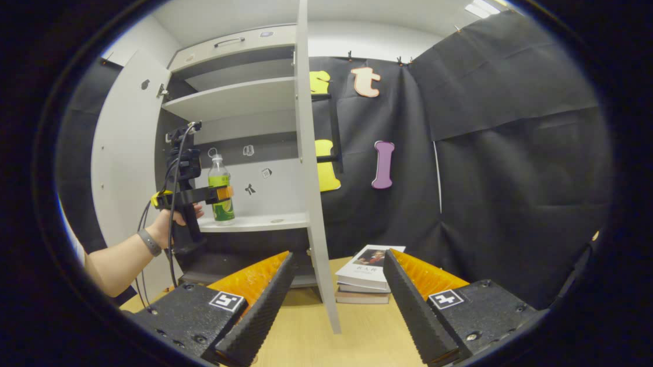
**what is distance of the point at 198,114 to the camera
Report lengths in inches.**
Estimated at 22 in.

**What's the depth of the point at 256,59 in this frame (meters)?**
Its depth is about 0.48 m.

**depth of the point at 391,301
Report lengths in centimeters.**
53 cm or so.

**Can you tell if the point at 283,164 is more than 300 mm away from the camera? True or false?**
True

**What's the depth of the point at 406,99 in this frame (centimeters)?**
About 95 cm from the camera.

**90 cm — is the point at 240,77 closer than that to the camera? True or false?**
True

